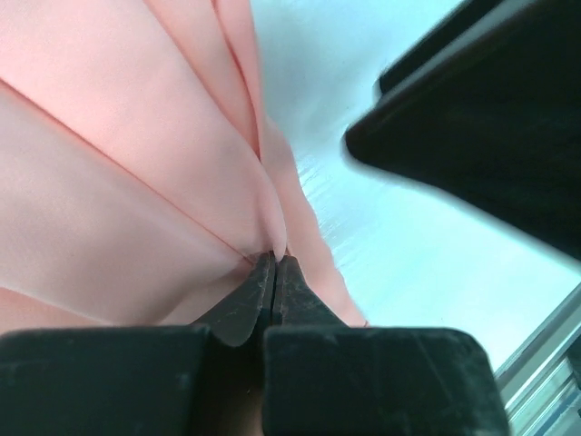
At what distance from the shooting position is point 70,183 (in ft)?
0.36

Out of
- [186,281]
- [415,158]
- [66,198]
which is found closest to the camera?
[415,158]

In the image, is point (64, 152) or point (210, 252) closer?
point (64, 152)

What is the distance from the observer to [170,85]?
0.388 ft

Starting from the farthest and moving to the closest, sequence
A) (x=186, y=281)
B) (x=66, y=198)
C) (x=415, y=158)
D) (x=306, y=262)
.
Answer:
(x=306, y=262) > (x=186, y=281) > (x=66, y=198) > (x=415, y=158)

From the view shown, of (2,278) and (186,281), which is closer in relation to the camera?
(2,278)

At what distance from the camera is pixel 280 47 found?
5.46 inches

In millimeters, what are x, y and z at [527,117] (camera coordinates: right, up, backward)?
(46, 21, -69)

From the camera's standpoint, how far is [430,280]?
0.20 m

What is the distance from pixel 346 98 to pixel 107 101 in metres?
0.09

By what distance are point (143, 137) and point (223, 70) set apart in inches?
1.47

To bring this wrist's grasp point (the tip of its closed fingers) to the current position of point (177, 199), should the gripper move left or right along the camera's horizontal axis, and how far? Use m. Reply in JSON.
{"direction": "left", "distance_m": 0.036}

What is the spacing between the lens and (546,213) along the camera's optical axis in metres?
0.08

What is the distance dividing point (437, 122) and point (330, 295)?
0.11 m

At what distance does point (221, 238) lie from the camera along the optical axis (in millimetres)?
140

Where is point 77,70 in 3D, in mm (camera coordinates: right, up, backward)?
(-65, 46, -106)

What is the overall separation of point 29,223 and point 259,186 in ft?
0.25

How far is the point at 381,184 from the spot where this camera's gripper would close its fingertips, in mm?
65

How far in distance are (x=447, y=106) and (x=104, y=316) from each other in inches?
4.96

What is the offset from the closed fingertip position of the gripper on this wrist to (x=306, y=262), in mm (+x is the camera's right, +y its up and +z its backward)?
(12, -2, -14)

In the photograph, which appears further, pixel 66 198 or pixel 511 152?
pixel 66 198

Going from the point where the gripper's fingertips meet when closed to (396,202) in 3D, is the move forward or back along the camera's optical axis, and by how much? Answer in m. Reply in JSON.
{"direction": "forward", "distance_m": 0.030}

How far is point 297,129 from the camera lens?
150 millimetres

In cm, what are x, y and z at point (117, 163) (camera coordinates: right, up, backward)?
(-5.8, 2.0, -11.7)

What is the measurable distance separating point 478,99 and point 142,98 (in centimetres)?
9.9

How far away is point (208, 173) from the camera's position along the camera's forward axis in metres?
0.13

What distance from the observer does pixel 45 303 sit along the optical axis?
119mm
